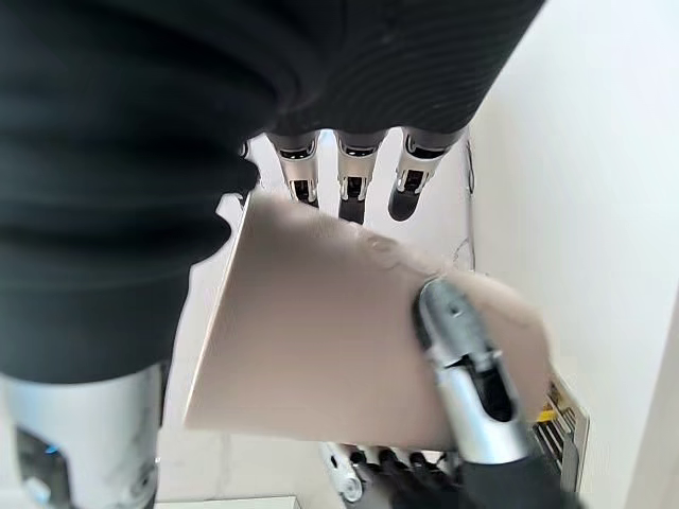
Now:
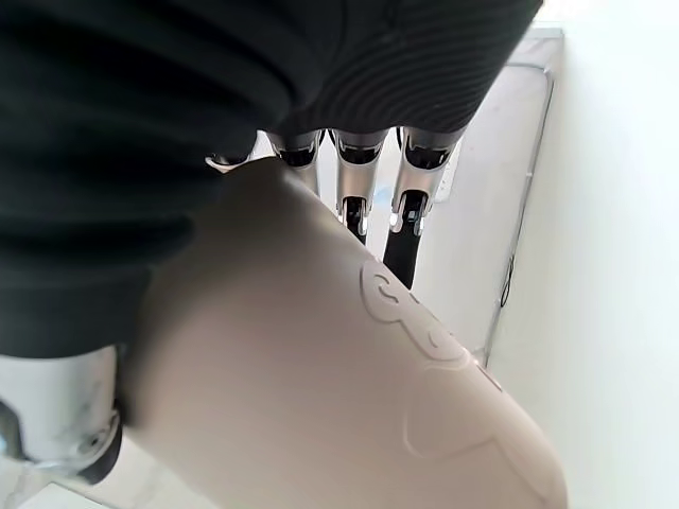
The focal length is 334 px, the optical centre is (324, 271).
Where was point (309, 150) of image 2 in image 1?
on the gripper
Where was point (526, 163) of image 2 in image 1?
hidden
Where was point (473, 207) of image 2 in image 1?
hidden
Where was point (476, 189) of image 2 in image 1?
hidden
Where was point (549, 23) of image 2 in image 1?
out of view
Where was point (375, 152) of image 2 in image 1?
on the gripper
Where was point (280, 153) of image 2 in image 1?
on the gripper
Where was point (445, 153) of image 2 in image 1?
on the gripper
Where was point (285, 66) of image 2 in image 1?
on the gripper
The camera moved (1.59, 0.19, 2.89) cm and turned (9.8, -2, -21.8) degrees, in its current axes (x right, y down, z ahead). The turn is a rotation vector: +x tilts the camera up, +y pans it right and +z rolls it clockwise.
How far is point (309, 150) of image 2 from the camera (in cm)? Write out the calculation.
In image 1: it moves with the camera, so can't triangulate
Depth ≈ 12.2 cm
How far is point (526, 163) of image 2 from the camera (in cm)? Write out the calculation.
In image 1: hidden, so can't triangulate
Depth ≈ 66.8 cm
